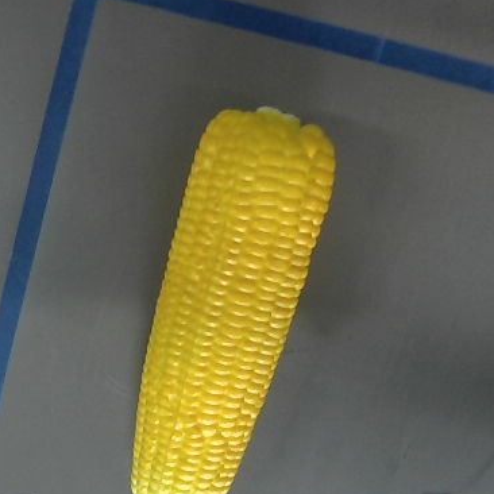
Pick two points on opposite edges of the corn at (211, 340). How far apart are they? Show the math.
Real span ~ 4.7 cm
Opposite edges: (153, 323), (277, 359)
Span in pixels = sqrt((277 - 153)**2 + (359 - 323)**2) = 129 px
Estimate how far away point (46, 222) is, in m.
0.260
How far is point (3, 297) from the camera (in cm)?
26.6
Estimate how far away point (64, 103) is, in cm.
25.3
